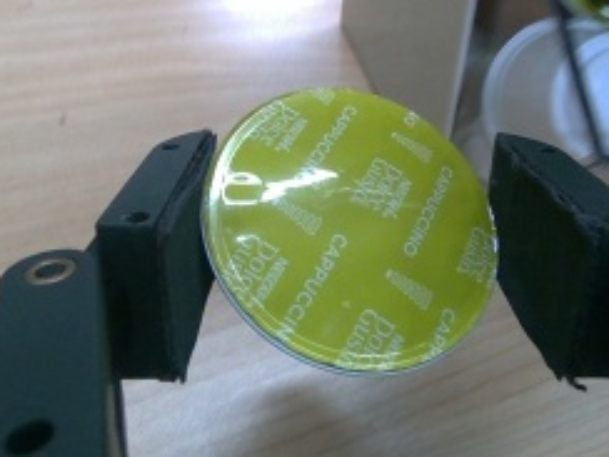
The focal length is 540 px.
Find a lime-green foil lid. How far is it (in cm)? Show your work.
Pixel: (350, 230)
Edge pixels: (240, 123), (457, 340)
Span in pixels = √((457 − 240)² + (340 − 123)²) = 307 px
Physical span ≈ 5.1 cm
Distance = focal length × physical span ÷ span in pixels = 540 × 5.1 ÷ 307 = 9.0 cm
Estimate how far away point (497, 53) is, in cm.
17.5
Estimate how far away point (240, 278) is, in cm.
8.4
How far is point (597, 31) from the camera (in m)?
0.160
